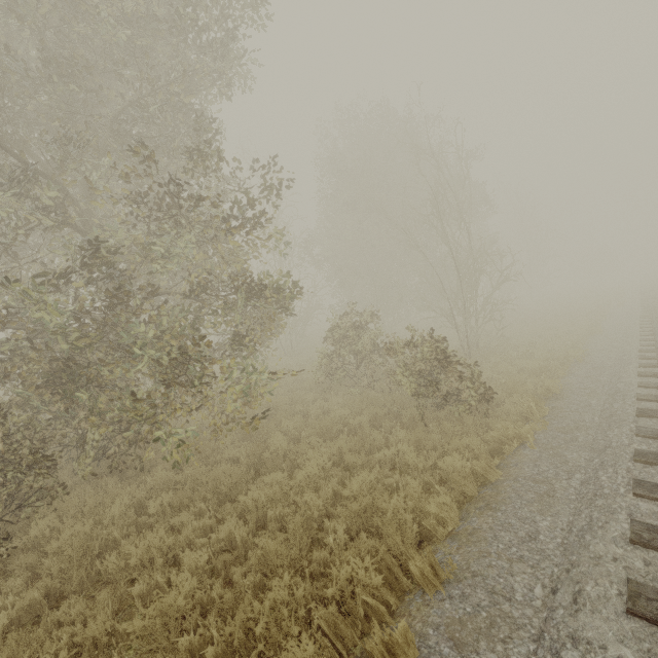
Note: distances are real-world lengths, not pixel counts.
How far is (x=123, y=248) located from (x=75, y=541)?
5.79m

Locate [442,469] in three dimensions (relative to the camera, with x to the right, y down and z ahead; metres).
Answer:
(2.16, 2.66, 6.24)

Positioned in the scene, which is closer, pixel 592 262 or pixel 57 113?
pixel 57 113

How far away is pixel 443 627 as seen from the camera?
3125 mm

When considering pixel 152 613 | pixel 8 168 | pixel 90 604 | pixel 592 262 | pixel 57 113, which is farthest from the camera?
pixel 592 262

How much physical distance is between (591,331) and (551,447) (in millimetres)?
12400

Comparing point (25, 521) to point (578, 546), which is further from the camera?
point (25, 521)

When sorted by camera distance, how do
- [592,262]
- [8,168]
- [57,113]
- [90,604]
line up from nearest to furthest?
[90,604], [8,168], [57,113], [592,262]

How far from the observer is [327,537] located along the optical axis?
476cm

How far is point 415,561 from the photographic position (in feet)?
12.3

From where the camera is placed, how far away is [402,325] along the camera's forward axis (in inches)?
1022

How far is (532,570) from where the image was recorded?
11.8 ft

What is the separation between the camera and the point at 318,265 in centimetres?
2366

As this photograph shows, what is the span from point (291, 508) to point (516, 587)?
3.27 meters

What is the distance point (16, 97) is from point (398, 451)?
11108 mm

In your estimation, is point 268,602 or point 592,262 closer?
point 268,602

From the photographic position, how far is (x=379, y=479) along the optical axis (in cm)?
623

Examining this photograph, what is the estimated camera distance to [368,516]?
5.10 meters

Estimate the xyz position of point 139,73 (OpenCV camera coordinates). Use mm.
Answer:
(-4712, -6346, 8172)

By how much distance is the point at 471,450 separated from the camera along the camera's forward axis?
662cm

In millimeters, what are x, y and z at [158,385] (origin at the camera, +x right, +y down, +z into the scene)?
(-3703, 1219, 7160)

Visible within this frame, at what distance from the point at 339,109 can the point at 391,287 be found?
1447 centimetres

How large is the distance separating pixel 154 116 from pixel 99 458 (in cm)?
861
